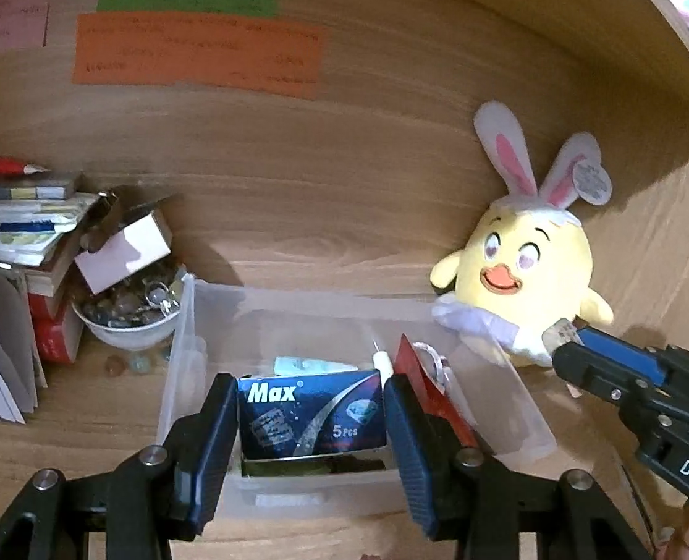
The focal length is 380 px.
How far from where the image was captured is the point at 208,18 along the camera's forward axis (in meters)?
0.232

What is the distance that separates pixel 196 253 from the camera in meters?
0.348

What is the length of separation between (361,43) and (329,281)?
25.1 centimetres

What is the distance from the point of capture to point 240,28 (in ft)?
0.809

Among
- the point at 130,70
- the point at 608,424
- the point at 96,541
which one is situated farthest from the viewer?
the point at 608,424

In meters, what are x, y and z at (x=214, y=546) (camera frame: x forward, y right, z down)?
(0.183, -0.077, 0.167)

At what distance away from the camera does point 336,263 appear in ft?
1.354

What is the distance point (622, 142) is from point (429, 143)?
0.763ft

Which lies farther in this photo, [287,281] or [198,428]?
[287,281]

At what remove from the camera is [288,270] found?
396 millimetres

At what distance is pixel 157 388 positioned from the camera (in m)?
0.272

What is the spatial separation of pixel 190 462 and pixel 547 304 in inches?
13.58

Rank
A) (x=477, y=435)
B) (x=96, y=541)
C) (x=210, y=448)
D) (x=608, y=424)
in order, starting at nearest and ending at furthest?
(x=210, y=448) → (x=96, y=541) → (x=477, y=435) → (x=608, y=424)

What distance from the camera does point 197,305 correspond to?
0.282 meters

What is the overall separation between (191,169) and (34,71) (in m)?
0.175

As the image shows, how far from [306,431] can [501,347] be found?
0.890ft

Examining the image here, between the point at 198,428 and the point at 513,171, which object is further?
the point at 513,171

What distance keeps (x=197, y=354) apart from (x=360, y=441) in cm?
21.1

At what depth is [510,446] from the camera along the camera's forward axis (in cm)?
26.5

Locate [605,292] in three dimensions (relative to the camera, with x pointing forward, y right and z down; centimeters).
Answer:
(35.9, 29.9, 1.2)

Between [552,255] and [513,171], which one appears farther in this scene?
[513,171]

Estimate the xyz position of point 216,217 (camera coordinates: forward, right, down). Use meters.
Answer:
(0.337, -0.119, -0.059)

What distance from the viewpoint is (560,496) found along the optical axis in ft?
0.212
